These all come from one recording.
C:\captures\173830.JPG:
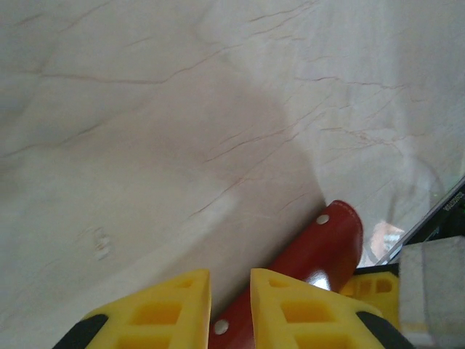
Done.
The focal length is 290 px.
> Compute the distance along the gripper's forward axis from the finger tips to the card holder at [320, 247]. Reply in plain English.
Around 49 mm forward.
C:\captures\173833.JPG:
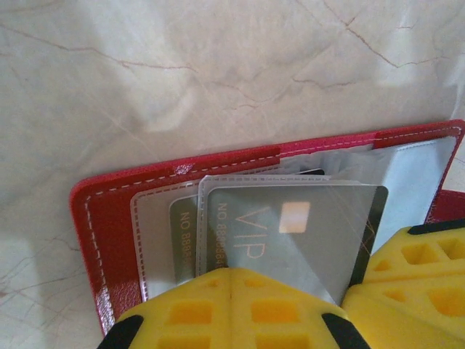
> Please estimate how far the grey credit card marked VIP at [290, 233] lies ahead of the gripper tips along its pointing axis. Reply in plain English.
Estimated 6 mm.
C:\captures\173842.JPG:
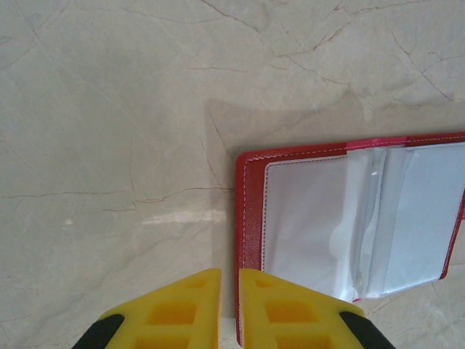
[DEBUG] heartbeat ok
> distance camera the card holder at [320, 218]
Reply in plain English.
144 mm, roughly.
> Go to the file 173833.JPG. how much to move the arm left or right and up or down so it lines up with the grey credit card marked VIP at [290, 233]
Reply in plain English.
Translate 19 mm right and 16 mm up.
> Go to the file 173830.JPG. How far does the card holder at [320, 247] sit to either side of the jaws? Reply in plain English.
Maybe 47 mm right.
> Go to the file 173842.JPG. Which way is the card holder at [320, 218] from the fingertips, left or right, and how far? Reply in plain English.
That's 46 mm right.
